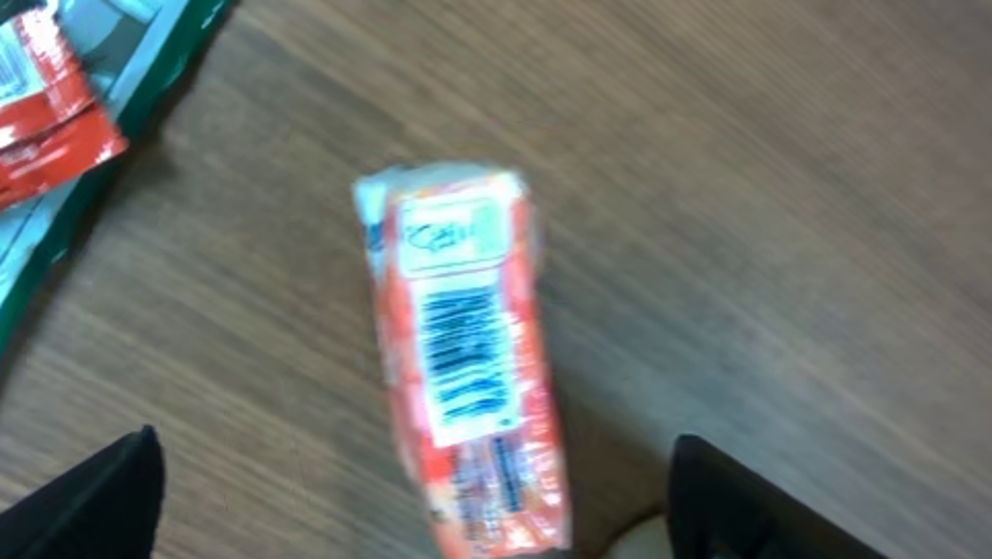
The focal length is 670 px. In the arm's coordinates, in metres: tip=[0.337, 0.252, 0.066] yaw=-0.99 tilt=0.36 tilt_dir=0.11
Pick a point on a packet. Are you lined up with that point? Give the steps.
Packet: at (442, 212)
Spot straight below the gripper: (364, 323)
Gap right in the image ≈ 0.006 m
Gap up in the image ≈ 0.035 m
Image right, in the arm's axes = (cos(yaw), sin(yaw)) = (cos(-0.99), sin(-0.99)) = (0.549, -0.836)
Image up, in the arm's axes = (-sin(yaw), cos(yaw)) = (0.836, 0.549)
Move = gap right × image right + gap up × image up = 0.006 × (0.549, -0.836) + 0.035 × (0.836, 0.549) = (0.033, 0.014) m
Goal = tip + move = (0.337, 0.252) + (0.033, 0.014) = (0.370, 0.266) m
Length of the move = √(0.033² + 0.014²) = 0.036 m
Lined up (within 0.02 m)? 0.036 ≥ 0.02, so no
